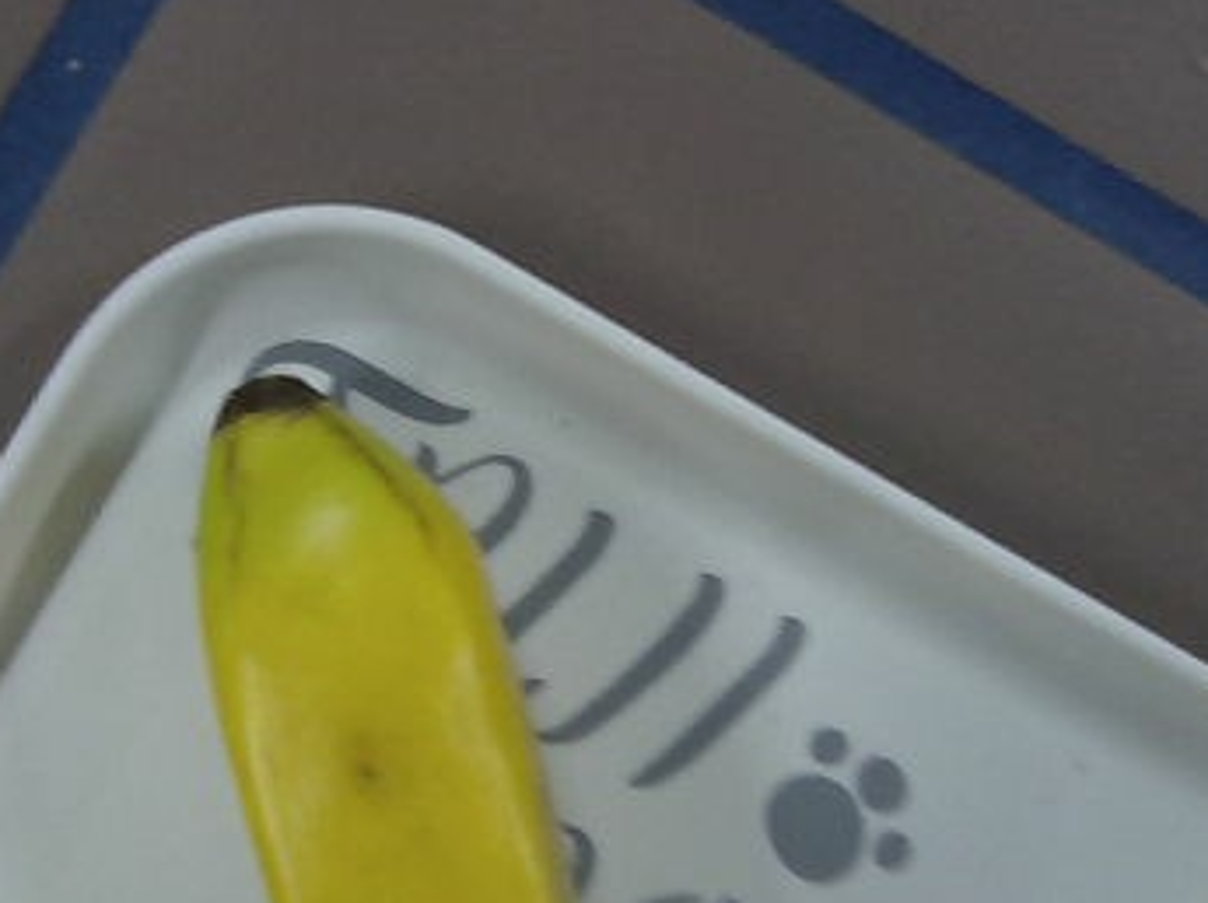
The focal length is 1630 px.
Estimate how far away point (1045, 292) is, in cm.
23.4
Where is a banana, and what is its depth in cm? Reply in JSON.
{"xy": [358, 659], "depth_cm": 19.3}
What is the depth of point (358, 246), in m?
0.205
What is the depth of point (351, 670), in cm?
19.3
